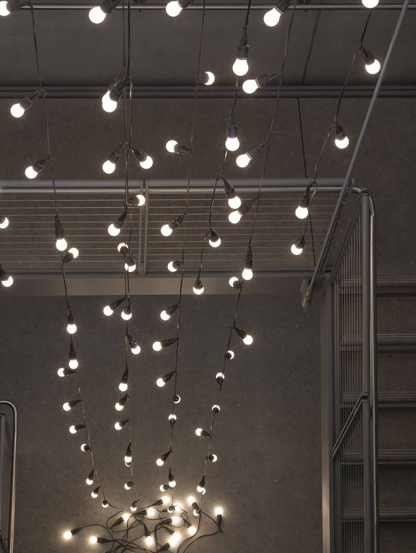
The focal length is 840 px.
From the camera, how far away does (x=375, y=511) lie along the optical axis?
14.7 ft

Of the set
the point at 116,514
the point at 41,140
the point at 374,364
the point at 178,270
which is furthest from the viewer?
the point at 116,514

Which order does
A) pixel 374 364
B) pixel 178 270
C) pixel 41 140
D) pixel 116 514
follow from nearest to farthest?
1. pixel 374 364
2. pixel 178 270
3. pixel 41 140
4. pixel 116 514

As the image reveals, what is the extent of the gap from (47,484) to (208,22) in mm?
4734

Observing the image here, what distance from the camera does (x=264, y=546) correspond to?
8361 millimetres

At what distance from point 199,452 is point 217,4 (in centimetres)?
445

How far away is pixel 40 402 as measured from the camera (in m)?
8.48

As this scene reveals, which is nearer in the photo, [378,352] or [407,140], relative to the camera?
[378,352]

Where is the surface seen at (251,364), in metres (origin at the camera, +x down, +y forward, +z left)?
(0.89, 8.65, -0.44)

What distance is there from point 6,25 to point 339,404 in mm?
3951

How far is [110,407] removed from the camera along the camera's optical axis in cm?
859

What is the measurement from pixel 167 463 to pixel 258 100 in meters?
3.75

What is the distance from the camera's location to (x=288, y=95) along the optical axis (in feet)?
24.2

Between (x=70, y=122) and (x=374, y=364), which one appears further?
(x=70, y=122)

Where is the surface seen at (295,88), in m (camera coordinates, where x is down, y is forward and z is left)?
(-1.67, 7.37, -0.78)

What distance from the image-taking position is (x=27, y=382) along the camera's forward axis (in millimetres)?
8465

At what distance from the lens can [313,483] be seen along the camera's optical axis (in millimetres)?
8547

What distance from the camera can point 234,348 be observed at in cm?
873

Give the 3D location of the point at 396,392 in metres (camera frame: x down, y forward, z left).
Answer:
(0.79, 5.89, -1.28)

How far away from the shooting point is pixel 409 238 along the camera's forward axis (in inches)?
272

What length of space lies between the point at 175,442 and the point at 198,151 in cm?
315

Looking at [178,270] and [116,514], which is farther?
[116,514]

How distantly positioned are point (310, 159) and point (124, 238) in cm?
179
